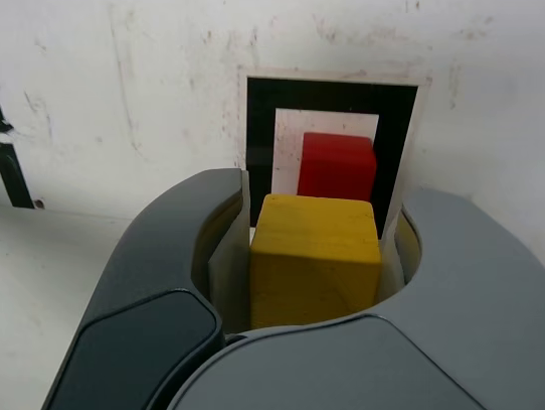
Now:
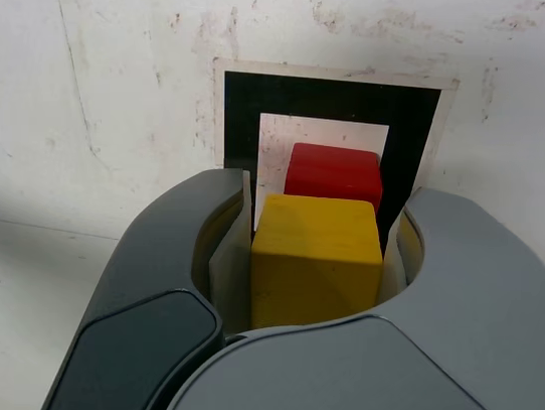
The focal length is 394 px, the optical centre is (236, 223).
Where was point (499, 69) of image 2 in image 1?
[461, 68]
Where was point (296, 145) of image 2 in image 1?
[305, 134]
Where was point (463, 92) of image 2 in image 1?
[435, 87]
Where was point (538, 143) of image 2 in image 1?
[494, 125]
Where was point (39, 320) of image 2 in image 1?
[78, 301]
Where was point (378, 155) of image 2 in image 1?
[371, 139]
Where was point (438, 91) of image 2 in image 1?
[416, 87]
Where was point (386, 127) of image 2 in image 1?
[377, 116]
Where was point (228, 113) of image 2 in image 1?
[250, 110]
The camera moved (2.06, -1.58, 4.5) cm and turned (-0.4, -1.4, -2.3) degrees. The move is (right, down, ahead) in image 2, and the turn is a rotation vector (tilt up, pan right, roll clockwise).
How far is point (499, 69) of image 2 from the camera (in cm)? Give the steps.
Same point in image 1: (461, 68)
Lens distortion: small
Without the rotation = (461, 68) rotated by (0.4, 1.4, 2.3) degrees = (481, 72)
Parallax in x = 481 - 499 = -18 px
Pixels from centre = 481 - 236 = 245 px
Depth = (focal length · move right - pixels from centre · move ahead) / parallax = (394 · 2.06 - 245 · 4.5) / (-18) = (811.64 - 1102.5) / (-18) = -290.86 / (-18) = 16.2 cm
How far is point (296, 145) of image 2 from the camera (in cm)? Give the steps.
Same point in image 1: (305, 134)
Lens distortion: small
Without the rotation = (305, 134) rotated by (0.4, 1.4, 2.3) degrees = (319, 134)
Parallax in x = 319 - 296 = 23 px
Pixels from centre = 319 - 236 = 83 px
Depth = (focal length · move right - pixels from centre · move ahead) / parallax = (394 · 2.06 - 83 · 4.5) / 23 = (811.64 - 373.5) / 23 = 438.14 / 23 = 19.0 cm
